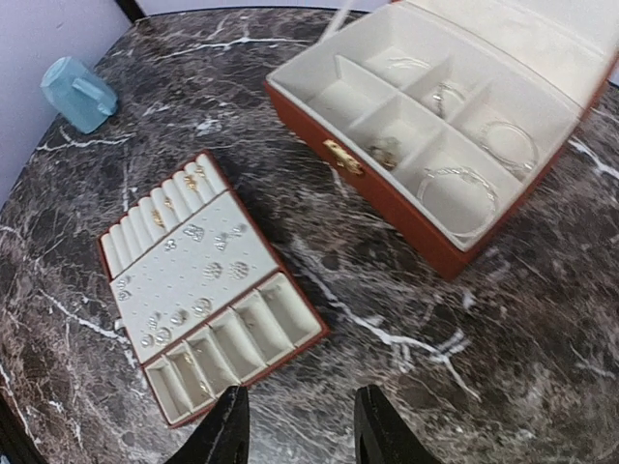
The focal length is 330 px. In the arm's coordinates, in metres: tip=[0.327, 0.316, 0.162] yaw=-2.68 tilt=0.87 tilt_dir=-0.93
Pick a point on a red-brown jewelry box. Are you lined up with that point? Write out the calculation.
Red-brown jewelry box: pixel (216, 313)
Going straight down, the gripper lands at: (345, 380)
Offset right in the image ≈ -0.096 m
Offset up in the image ≈ 0.051 m
Image right, in the arm's axes = (cos(yaw), sin(yaw)) = (cos(-2.68), sin(-2.68)) = (-0.895, -0.445)
Image up, in the arm's axes = (-sin(yaw), cos(yaw)) = (0.445, -0.895)
Move = offset right × image right + offset up × image up = -0.096 × (-0.895, -0.445) + 0.051 × (0.445, -0.895) = (0.109, -0.003) m
Goal = tip + move = (0.327, 0.316) + (0.109, -0.003) = (0.436, 0.313) m
Distance to move = √(0.109² + (-0.003)²) = 0.109 m
Lined up (within 0.02 m)? 0.109 ≥ 0.02, so no
